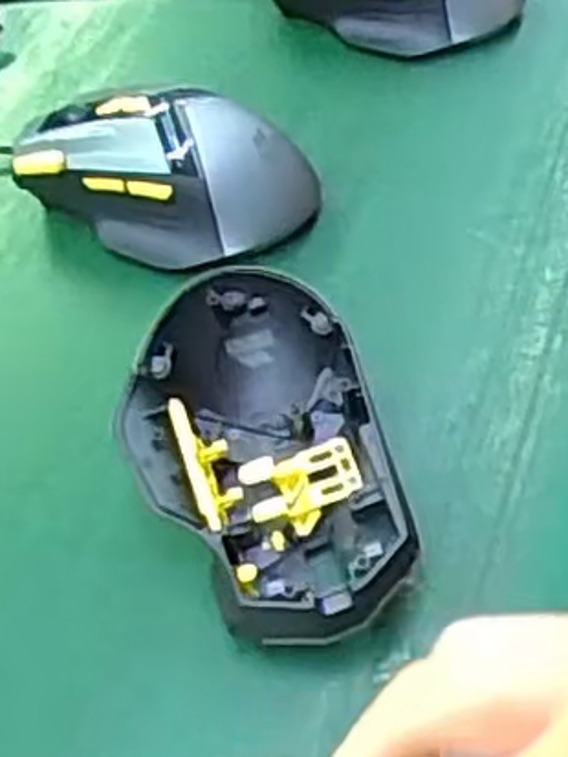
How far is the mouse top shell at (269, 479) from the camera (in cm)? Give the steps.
Edge pixels: (198, 277), (326, 645)
Real size ~ 12.1 cm
Size in the image = sqrt((326 - 198)**2 + (645 - 277)**2) = 390 px
Focal length ~ 1150 px
Distance = focal length * real size / size in the image = 1150 * 12.1 / 390 = 35.7 cm
